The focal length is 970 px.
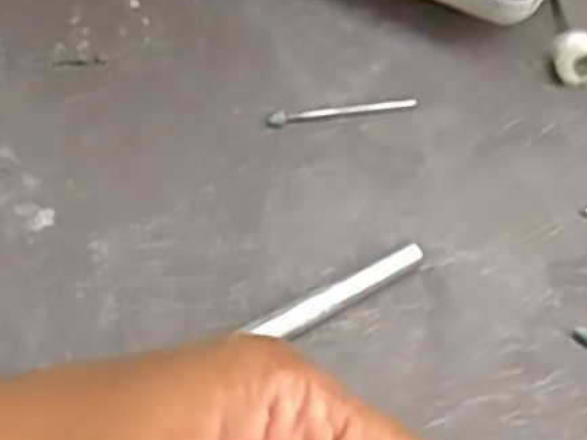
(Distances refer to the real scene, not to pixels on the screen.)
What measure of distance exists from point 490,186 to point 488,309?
0.136 feet

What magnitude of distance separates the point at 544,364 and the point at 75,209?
131 millimetres

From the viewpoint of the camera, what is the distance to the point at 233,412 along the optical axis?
180 mm

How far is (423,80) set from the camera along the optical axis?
312 mm

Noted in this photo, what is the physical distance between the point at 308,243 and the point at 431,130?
0.057 m

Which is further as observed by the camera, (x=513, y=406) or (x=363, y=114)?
(x=363, y=114)

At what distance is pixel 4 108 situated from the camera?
0.957 ft

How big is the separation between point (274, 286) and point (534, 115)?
0.342ft

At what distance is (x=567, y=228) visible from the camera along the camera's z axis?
28.4cm

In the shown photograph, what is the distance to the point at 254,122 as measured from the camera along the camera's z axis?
0.297 meters

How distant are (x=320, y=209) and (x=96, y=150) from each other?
6.9cm

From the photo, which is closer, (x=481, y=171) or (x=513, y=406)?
(x=513, y=406)

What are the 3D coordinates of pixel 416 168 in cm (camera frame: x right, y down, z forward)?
(3.6, -1.6, 29.2)

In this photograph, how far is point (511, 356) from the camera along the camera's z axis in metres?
0.259

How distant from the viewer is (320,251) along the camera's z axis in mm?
272

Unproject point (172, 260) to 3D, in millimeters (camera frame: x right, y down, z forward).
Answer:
(-33, 11, 266)

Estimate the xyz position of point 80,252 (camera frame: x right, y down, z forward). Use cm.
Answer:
(-5.8, 0.9, 26.6)

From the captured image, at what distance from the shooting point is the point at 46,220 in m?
0.271

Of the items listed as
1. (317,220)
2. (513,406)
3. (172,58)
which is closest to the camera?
(513,406)

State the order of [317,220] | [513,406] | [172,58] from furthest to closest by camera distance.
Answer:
[172,58] → [317,220] → [513,406]

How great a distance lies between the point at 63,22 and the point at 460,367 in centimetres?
16.7

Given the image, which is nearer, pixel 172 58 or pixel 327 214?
pixel 327 214

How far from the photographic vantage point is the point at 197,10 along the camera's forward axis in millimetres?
327
